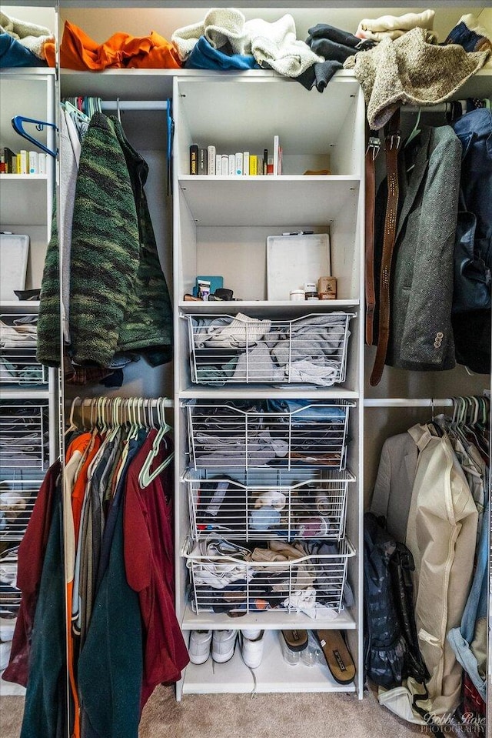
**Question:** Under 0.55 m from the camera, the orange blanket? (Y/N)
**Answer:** N

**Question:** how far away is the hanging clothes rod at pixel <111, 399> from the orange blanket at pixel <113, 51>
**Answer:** They're about 1.09 m apart.

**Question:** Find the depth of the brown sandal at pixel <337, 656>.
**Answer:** Looks like 1.39 m.

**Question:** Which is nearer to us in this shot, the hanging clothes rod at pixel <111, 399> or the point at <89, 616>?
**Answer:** It's the point at <89, 616>.

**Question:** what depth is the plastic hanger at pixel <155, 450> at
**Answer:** Around 1.30 m.

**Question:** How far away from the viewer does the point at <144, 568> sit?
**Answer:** Around 1.14 m.

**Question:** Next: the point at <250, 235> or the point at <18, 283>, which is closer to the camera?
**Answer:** That's the point at <18, 283>.

